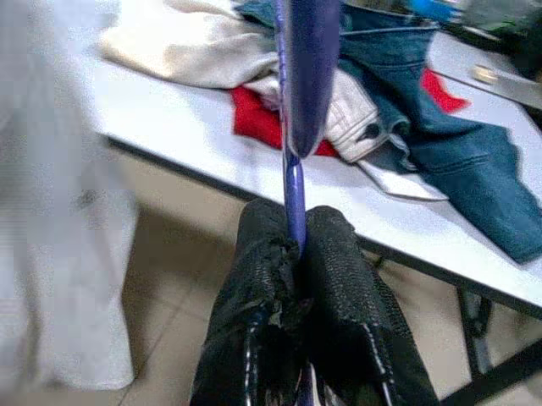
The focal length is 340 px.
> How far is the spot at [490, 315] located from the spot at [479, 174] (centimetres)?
29.7
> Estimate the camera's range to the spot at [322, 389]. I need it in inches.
2.4
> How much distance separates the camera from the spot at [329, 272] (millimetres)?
65
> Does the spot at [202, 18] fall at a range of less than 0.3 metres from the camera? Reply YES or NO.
NO.
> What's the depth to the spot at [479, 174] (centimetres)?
37.0
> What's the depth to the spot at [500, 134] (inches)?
19.4
